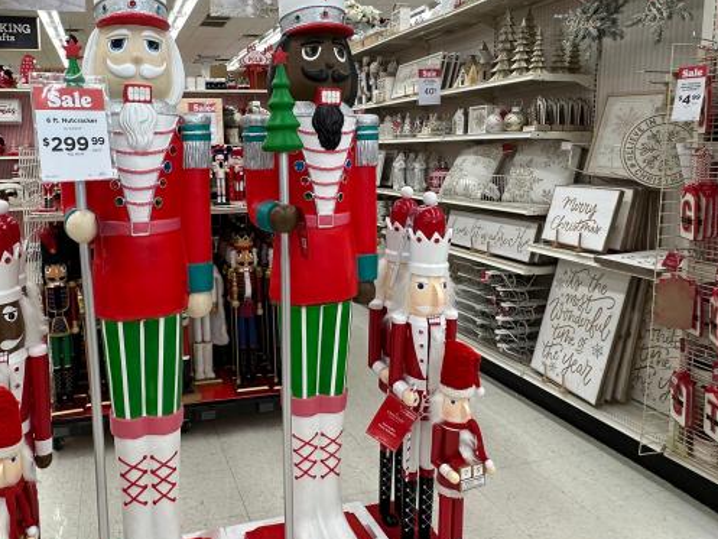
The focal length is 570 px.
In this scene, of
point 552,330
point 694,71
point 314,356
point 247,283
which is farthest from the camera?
point 552,330

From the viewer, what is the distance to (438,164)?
489cm

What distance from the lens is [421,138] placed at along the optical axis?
4.44 meters

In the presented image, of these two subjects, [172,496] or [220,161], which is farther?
[220,161]

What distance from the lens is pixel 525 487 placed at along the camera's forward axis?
2822 millimetres

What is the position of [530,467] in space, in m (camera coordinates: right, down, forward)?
(0.76, 0.92, 3.00)

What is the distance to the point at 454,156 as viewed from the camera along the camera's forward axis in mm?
4775

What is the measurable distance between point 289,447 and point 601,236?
7.10 ft

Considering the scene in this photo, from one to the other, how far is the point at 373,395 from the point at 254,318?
1.07 metres

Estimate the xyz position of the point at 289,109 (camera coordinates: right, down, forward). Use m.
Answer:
(-0.20, -0.45, 1.55)

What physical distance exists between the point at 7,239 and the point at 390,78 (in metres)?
4.31

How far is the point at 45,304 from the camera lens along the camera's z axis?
2.60m

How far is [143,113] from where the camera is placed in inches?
56.0

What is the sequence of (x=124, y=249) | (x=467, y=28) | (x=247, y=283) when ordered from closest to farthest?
(x=124, y=249)
(x=247, y=283)
(x=467, y=28)

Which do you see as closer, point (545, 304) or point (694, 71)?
point (694, 71)

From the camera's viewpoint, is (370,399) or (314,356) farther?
(370,399)

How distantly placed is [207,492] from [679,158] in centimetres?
257

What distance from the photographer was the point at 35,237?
2589 millimetres

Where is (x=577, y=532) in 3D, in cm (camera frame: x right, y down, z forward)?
(80, 101, 253)

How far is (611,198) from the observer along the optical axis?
325 centimetres

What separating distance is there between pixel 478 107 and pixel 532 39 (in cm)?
57

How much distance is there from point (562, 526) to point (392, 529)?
0.74 metres

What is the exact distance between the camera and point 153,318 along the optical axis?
1.59 meters
